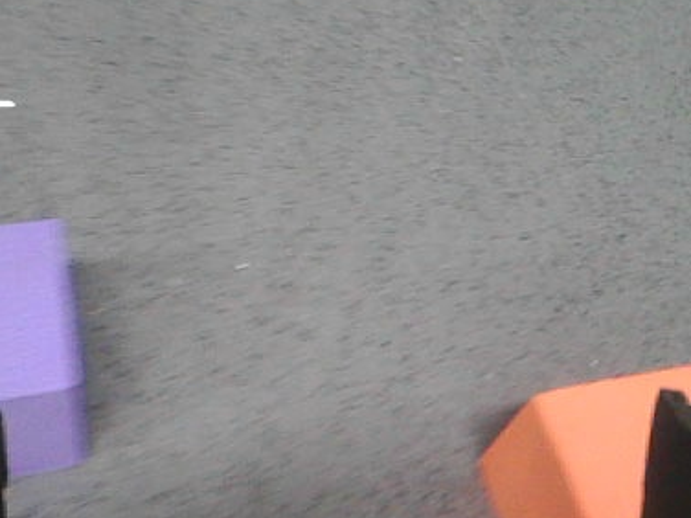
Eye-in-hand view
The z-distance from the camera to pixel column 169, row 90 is 40.8 centimetres.
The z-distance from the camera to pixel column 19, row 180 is 36.5 centimetres.
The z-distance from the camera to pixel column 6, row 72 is 39.6 centimetres.
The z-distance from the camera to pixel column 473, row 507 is 32.2 centimetres.
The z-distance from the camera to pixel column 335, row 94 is 42.5 centimetres.
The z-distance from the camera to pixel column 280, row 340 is 34.6 centimetres.
